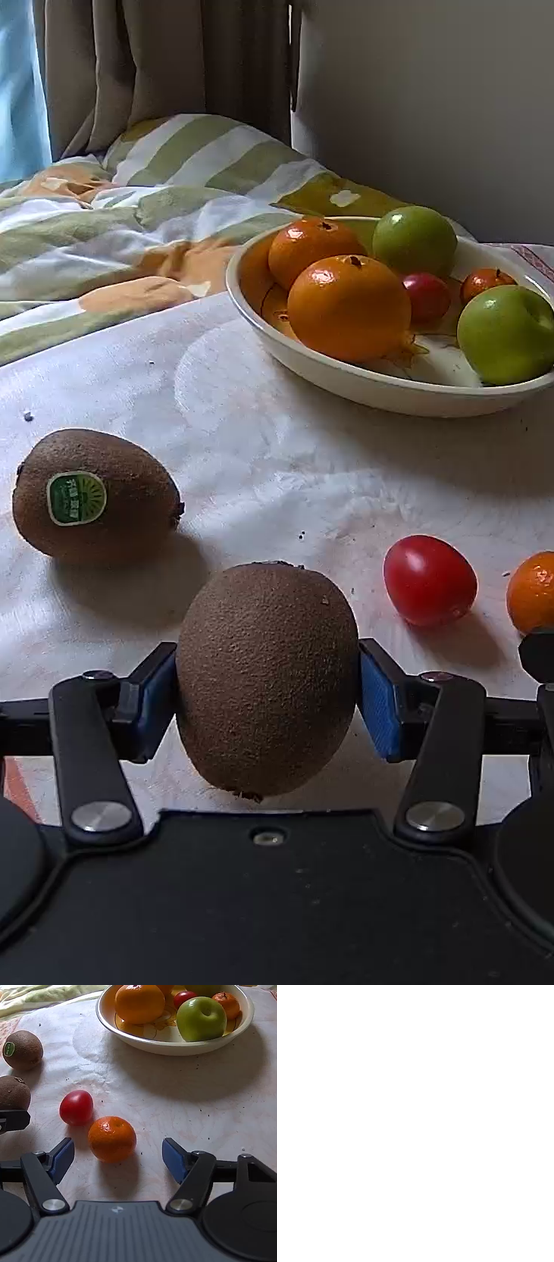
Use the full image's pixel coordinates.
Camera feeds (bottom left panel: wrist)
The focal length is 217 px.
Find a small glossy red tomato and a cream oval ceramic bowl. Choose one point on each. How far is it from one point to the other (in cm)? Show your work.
Small glossy red tomato: at (76, 1107), depth ≈ 18.7 cm
Cream oval ceramic bowl: at (174, 1046), depth ≈ 18.8 cm
Offset across the image ≈ 10.4 cm
Depth offset = 18.8 - 18.7 = 0.1 cm
Total distance = sqrt(offset across the image^2 + depth offset^2) = sqrt(10.4^2 + 0.1^2) = 10.4 cm
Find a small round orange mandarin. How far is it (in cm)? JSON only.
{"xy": [112, 1138], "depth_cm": 15.5}
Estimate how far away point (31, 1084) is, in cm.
24.5
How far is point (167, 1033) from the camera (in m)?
0.24
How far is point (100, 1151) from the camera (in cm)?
15.9
